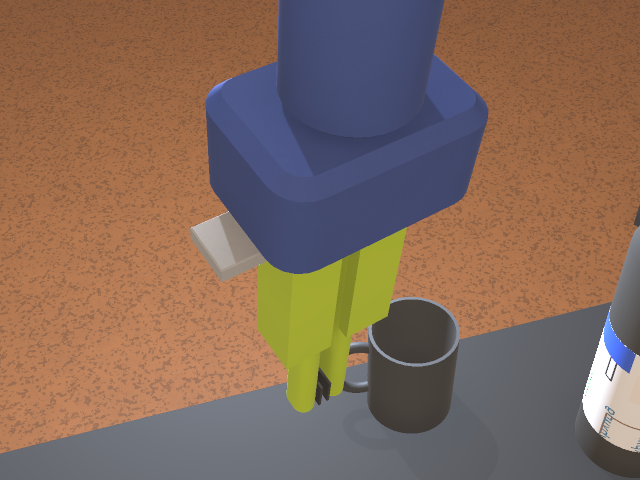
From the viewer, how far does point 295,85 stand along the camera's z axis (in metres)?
0.22

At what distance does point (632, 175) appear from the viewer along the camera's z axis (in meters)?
2.02

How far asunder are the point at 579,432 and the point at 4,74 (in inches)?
82.17

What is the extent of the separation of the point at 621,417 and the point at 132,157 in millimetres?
1617

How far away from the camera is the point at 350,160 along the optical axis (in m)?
0.23

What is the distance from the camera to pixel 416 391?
2.451ft

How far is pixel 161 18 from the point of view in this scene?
8.602 ft

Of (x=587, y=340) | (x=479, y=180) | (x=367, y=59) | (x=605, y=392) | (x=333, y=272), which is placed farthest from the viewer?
(x=479, y=180)

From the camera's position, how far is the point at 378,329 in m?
0.79

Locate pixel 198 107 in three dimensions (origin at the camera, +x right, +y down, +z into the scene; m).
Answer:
(-0.323, -0.352, 2.266)

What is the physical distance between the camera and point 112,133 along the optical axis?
218.9 centimetres

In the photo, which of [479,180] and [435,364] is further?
[479,180]

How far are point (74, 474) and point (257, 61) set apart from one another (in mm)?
1808

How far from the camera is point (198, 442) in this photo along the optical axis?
2.590 ft

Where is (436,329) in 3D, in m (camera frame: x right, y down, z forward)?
(0.108, 0.083, 0.794)

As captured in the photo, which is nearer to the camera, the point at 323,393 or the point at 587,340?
the point at 323,393

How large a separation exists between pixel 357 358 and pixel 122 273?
1.799ft
